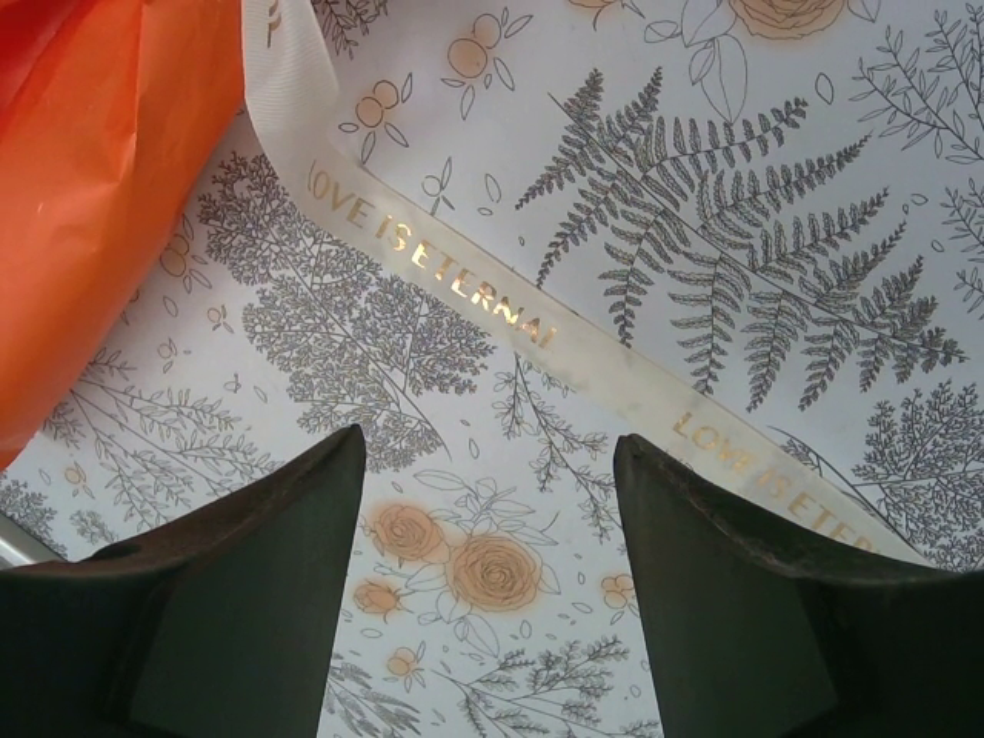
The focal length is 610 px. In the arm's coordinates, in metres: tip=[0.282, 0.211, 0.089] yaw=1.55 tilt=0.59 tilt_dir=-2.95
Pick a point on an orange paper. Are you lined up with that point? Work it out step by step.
Orange paper: at (120, 91)
Going straight down, the gripper lands at: (520, 357)
Offset right in the image ≈ -0.099 m
Offset up in the image ≈ 0.084 m
Image right, in the arm's axes = (cos(yaw), sin(yaw)) = (cos(1.55), sin(1.55)) = (0.021, 1.000)
Image up, in the arm's axes = (-sin(yaw), cos(yaw)) = (-1.000, 0.021)
Move = offset right × image right + offset up × image up = -0.099 × (0.021, 1.000) + 0.084 × (-1.000, 0.021) = (-0.086, -0.097) m
Target = tip + move = (0.282, 0.211) + (-0.086, -0.097) = (0.196, 0.114) m
Length of the move = √((-0.086)² + (-0.097)²) = 0.130 m
Lined up (within 0.02 m)? 0.130 ≥ 0.02, so no
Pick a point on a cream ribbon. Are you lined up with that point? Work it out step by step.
Cream ribbon: at (292, 83)
Going straight down, the gripper lands at: (520, 357)
Offset right in the image ≈ -0.053 m
Offset up in the image ≈ 0.085 m
Image right, in the arm's axes = (cos(yaw), sin(yaw)) = (cos(1.55), sin(1.55)) = (0.021, 1.000)
Image up, in the arm's axes = (-sin(yaw), cos(yaw)) = (-1.000, 0.021)
Move = offset right × image right + offset up × image up = -0.053 × (0.021, 1.000) + 0.085 × (-1.000, 0.021) = (-0.086, -0.051) m
Target = tip + move = (0.282, 0.211) + (-0.086, -0.051) = (0.196, 0.160) m
Length of the move = √((-0.086)² + (-0.051)²) = 0.100 m
Lined up (within 0.02 m)? 0.100 ≥ 0.02, so no
